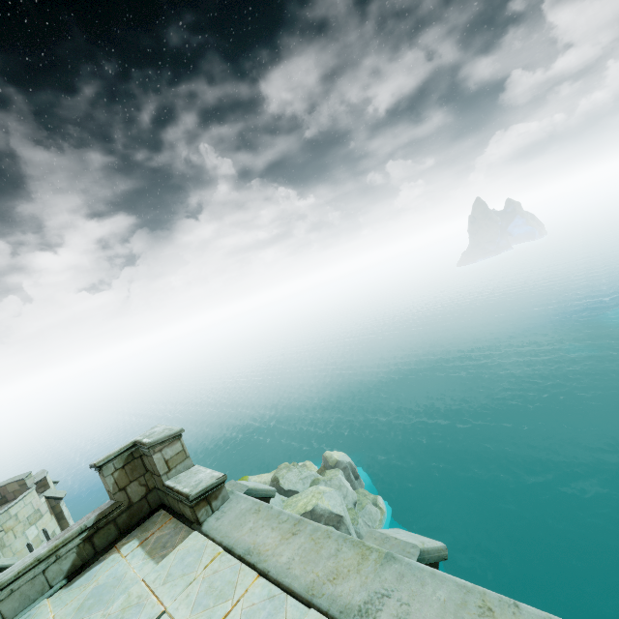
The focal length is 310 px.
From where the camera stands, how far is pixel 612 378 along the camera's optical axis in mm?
47250

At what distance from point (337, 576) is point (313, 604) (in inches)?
12.8

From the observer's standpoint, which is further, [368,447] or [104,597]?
[368,447]

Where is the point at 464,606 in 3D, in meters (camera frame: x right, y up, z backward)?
(1.31, -2.51, -2.61)

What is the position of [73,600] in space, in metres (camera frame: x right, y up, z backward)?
(-3.36, -4.13, -4.39)

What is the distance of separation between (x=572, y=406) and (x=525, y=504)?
62.1ft

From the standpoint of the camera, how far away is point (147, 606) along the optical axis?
3.80 metres

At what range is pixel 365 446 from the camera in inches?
1980

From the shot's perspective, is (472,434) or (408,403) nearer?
(472,434)

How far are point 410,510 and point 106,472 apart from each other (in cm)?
4305

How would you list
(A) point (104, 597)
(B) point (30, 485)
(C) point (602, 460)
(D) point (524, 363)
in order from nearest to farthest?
(A) point (104, 597)
(B) point (30, 485)
(C) point (602, 460)
(D) point (524, 363)

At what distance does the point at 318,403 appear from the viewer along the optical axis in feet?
262

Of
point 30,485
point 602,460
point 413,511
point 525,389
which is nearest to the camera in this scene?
point 30,485

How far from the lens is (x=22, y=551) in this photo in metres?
17.5

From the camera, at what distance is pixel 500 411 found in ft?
160

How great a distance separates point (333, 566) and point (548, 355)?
71.3 meters

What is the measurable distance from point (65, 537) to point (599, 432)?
6071 cm

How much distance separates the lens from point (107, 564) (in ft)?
16.1

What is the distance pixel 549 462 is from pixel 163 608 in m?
55.5

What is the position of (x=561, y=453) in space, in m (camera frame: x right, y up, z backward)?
(35.72, -20.36, -43.88)

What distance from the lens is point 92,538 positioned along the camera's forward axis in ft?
16.9

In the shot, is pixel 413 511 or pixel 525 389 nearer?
pixel 413 511

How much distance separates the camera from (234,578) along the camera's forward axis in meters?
3.77
